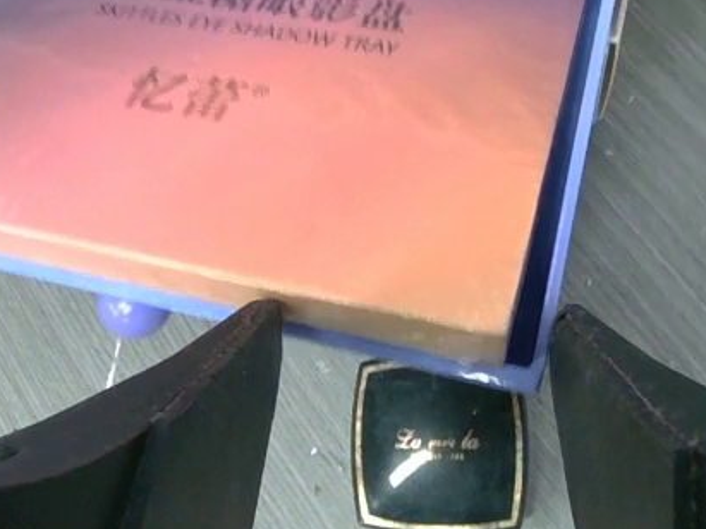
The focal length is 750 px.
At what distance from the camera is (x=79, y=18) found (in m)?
0.208

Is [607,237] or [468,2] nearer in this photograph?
[468,2]

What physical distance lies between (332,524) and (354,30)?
0.200 meters

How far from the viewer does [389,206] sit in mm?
156

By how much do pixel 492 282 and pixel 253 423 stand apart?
0.051 m

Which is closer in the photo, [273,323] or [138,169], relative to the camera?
[273,323]

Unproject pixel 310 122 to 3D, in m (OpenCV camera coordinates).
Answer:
(-0.010, -0.033, 0.174)

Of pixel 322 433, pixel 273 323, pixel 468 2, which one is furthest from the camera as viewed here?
pixel 322 433

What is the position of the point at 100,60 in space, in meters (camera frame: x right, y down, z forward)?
(-0.064, -0.053, 0.196)

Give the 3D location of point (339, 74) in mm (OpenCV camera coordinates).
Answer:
(-3, -47, 182)

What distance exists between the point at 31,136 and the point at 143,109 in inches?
1.04

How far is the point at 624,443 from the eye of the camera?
9.2 cm

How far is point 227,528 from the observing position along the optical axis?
11.5cm

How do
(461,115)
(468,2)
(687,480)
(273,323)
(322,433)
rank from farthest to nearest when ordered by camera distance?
(322,433)
(468,2)
(461,115)
(273,323)
(687,480)

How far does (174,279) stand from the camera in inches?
6.16

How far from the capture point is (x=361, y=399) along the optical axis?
11.42 inches

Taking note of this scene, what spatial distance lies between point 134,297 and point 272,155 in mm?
43

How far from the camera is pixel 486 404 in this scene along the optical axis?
27.7 cm

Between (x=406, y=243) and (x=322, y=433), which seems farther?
(x=322, y=433)

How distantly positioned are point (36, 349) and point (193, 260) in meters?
0.229

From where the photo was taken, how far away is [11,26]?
209 millimetres

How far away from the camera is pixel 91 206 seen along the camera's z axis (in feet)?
0.546

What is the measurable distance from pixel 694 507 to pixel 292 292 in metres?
0.091
